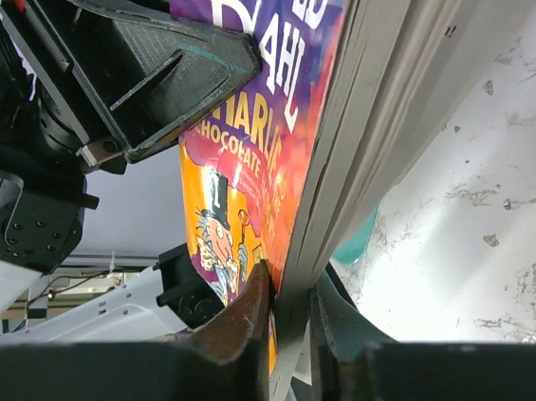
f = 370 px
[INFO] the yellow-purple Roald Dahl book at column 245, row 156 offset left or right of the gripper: Left 0.8 inches
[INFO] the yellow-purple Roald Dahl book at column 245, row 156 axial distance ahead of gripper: 1.7 inches
